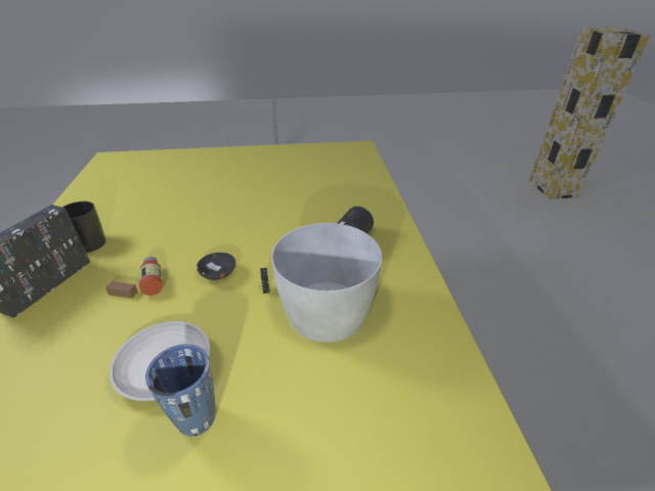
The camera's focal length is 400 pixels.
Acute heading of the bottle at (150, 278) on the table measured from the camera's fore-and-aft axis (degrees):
21
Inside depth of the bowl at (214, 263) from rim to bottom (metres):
0.02
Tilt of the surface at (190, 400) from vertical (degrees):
3
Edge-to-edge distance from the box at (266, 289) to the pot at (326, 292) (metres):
0.04
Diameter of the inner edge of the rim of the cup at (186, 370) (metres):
0.07
